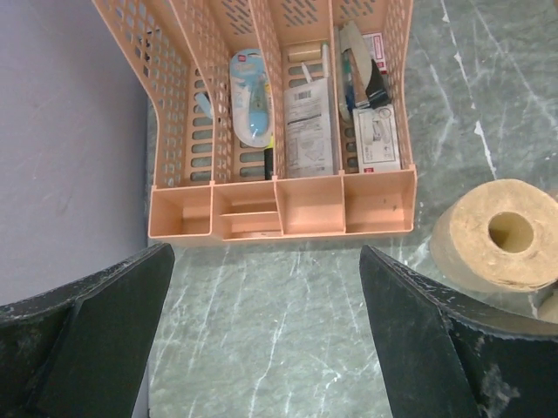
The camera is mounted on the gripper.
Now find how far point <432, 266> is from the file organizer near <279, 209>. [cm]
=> 21.3
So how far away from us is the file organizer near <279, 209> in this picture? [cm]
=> 42.7
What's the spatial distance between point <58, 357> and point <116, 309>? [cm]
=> 2.5
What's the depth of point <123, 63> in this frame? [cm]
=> 55.2
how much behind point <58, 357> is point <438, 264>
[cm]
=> 34.6
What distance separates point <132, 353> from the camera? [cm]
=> 11.0
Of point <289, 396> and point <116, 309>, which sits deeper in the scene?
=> point <289, 396>
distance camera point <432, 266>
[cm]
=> 44.1
